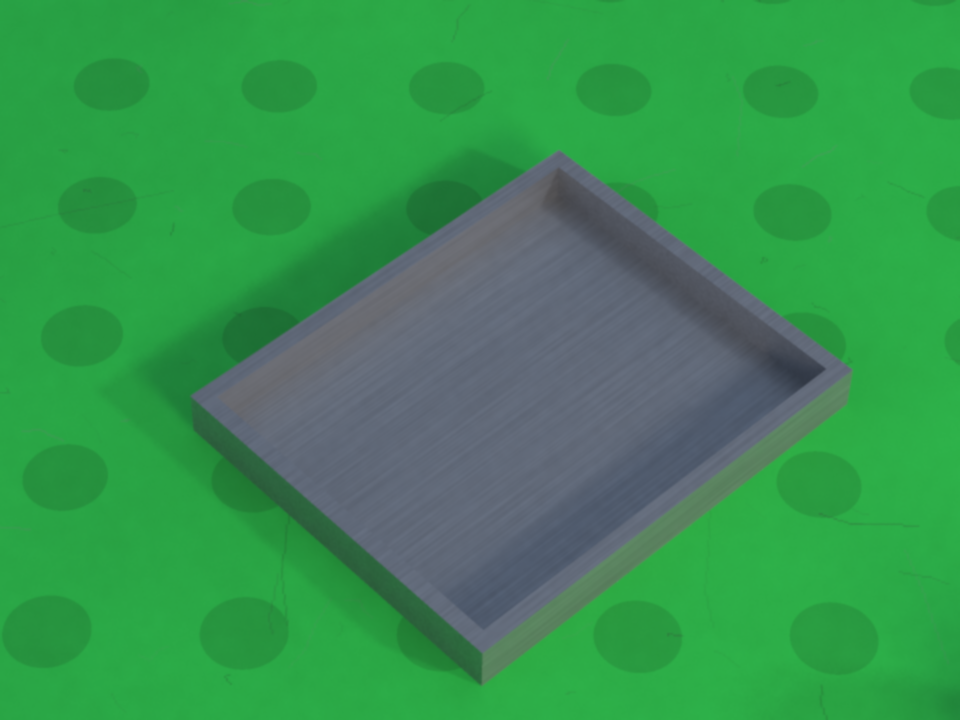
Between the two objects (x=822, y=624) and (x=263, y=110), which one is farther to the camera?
(x=263, y=110)

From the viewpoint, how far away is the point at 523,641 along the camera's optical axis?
74.9 cm

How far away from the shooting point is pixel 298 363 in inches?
31.85

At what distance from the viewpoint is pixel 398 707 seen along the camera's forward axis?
742mm

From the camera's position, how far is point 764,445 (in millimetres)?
786

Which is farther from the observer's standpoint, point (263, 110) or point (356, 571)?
point (263, 110)

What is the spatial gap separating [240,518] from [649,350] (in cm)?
12.6

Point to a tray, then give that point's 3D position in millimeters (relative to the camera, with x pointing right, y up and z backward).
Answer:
(519, 411), at (11, -14, -803)

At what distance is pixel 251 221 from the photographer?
33.56 inches

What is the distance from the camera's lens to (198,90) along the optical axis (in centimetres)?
88.8

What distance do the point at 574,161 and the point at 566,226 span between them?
0.063ft

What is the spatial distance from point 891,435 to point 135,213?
0.229 meters

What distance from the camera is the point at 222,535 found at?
0.777 metres

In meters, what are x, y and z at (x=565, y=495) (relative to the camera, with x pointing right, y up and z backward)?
(0.023, -0.036, -0.784)

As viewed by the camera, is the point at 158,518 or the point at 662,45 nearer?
the point at 158,518

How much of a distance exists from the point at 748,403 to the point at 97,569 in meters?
0.184

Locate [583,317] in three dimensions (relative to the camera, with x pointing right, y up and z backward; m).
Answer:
(0.029, 0.012, -0.826)

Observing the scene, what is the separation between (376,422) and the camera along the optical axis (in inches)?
31.47
